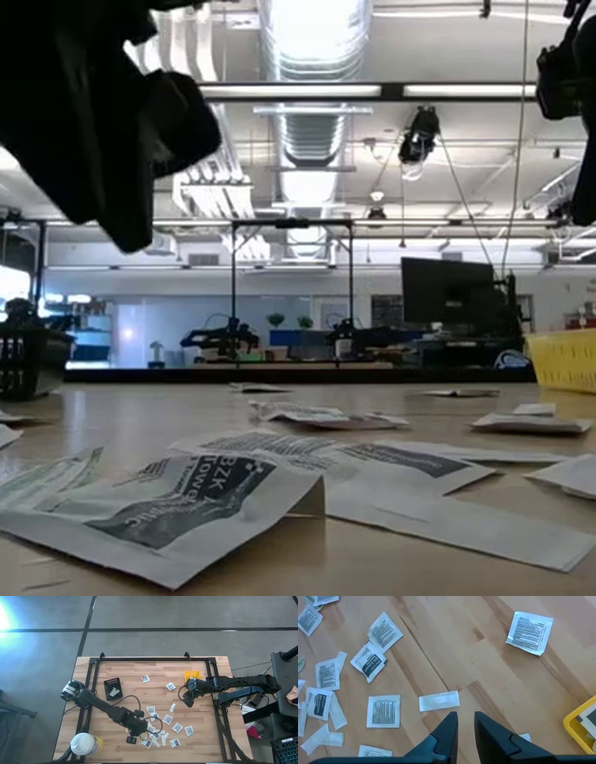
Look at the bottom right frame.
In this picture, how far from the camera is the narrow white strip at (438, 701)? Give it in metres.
~0.254 m
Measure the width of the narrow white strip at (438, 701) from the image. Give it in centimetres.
~2.3 cm
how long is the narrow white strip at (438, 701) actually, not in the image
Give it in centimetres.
~6.0 cm
